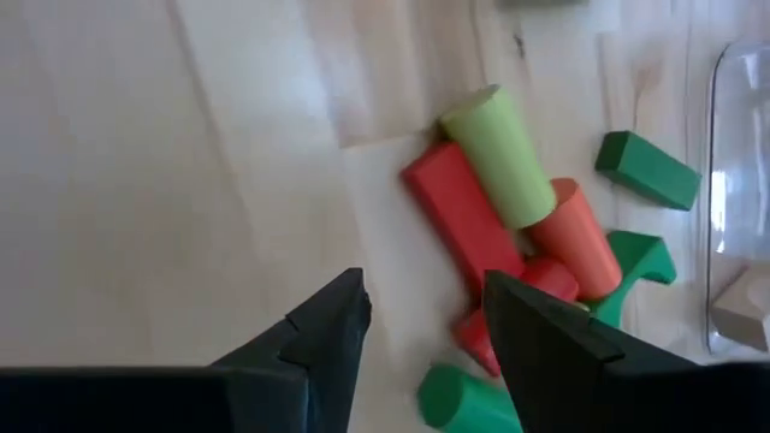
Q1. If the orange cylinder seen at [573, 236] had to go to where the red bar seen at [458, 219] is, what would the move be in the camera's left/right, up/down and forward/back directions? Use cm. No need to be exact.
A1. left: 6, up: 1 and back: 1

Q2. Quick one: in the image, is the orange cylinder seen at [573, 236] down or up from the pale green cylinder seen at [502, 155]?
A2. down

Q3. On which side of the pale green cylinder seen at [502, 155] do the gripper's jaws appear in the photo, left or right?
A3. left

